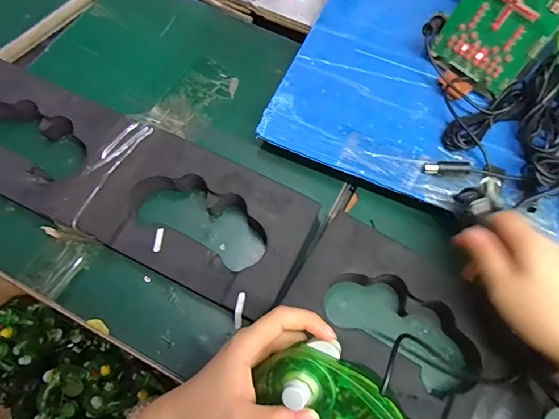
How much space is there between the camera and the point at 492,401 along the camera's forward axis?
0.316 meters

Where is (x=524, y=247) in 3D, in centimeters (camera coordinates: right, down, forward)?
(17.7, 2.7, 28.9)

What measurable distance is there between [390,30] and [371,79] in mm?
80

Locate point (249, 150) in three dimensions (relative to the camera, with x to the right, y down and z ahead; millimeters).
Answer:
(-34, -66, 449)

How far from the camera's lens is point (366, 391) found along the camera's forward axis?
0.874 feet

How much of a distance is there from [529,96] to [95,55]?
49.2 cm

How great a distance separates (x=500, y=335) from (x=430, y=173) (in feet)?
0.514

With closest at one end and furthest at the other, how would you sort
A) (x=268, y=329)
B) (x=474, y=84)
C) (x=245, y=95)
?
1. (x=268, y=329)
2. (x=474, y=84)
3. (x=245, y=95)

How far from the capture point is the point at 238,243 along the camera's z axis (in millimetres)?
406

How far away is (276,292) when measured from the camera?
0.353 metres

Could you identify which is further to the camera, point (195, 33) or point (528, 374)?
point (195, 33)

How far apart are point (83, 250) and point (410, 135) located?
1.152 ft

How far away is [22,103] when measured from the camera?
435mm

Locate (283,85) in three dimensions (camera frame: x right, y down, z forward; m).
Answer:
(0.004, -0.136, 0.438)

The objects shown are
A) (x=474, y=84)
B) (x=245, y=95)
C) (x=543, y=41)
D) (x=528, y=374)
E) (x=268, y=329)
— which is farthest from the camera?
(x=245, y=95)

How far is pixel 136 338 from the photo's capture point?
370mm

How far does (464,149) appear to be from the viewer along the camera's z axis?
40.0cm

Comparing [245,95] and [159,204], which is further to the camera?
[245,95]

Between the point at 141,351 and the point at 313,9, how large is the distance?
455 millimetres

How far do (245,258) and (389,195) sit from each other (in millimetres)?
166

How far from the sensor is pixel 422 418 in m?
0.321

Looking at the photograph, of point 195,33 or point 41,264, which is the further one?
point 195,33

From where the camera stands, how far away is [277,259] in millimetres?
364
